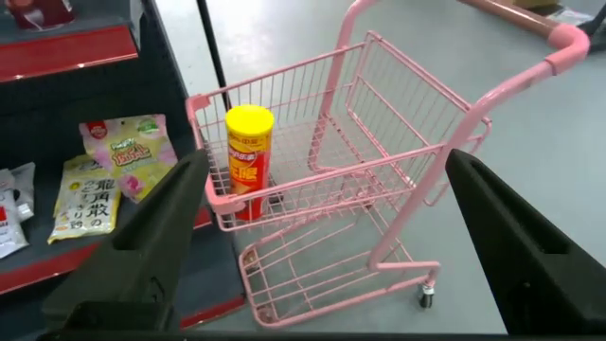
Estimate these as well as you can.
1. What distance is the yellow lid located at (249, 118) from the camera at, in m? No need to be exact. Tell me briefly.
From the viewpoint of this photo, the yellow lid located at (249, 118) is 0.43 meters away.
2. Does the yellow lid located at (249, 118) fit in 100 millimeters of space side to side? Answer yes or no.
yes
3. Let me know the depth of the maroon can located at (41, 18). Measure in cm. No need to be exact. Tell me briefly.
Looking through the camera, the maroon can located at (41, 18) is about 38 centimeters away.
